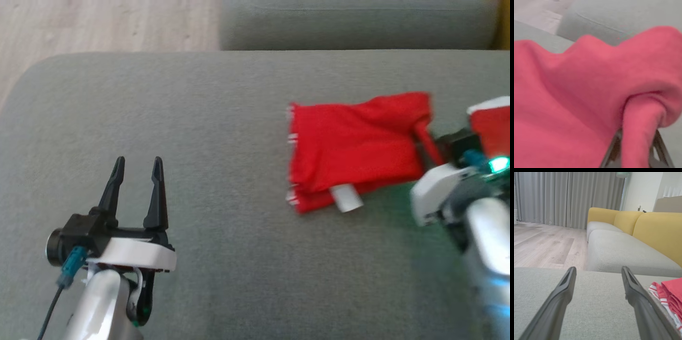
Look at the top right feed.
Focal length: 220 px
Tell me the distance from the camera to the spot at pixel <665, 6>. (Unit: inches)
22.2
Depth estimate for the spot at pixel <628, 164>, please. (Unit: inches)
2.8
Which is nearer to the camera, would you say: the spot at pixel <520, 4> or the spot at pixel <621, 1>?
spot at pixel <621, 1>
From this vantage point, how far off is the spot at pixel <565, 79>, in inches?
4.7
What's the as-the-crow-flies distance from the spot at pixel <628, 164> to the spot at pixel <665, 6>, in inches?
22.2
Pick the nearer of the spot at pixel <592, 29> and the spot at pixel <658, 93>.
spot at pixel <658, 93>
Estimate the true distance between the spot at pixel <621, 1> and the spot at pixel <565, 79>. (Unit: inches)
18.9
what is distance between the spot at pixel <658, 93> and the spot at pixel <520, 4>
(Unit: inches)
51.8
